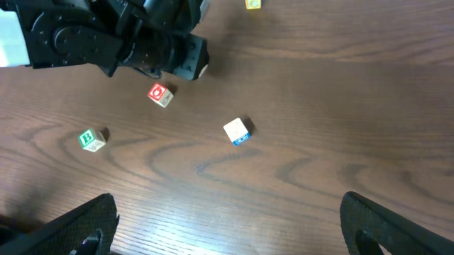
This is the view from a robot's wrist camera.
What's the depth of the cube at (159, 95) in this frame? I need it in metres. No need to be exact.
0.42 m
The cube at (159, 95) — how wide is it in reality? I need it in metres. No need to be exact.
0.04 m
